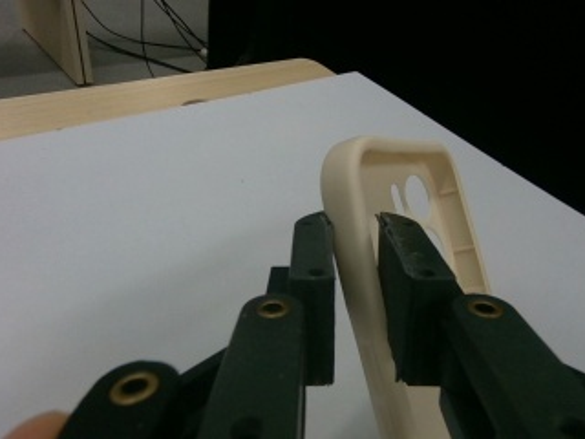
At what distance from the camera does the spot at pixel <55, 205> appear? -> 286 mm
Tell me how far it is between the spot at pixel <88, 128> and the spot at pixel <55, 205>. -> 98 mm
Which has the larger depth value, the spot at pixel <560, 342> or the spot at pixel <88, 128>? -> the spot at pixel <88, 128>
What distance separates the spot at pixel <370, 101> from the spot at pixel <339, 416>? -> 402 mm
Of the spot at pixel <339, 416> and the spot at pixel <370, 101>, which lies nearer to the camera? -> the spot at pixel <339, 416>
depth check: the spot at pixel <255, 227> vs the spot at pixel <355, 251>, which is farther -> the spot at pixel <255, 227>
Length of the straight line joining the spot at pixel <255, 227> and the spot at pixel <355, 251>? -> 214 mm
